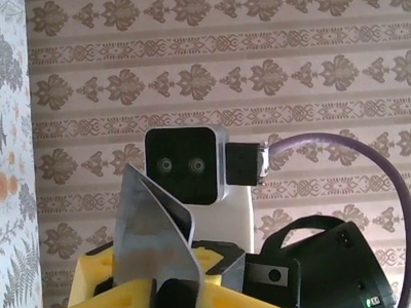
| less depth (the surface at (228, 273) vs the surface at (265, 80)) | surface at (228, 273) |
| the surface at (50, 183) vs the surface at (10, 39) farther | surface at (50, 183) |
| the surface at (46, 10) camera range (cm) | 73.4 |
| camera depth of the surface at (363, 90) (cm) | 77.6 |
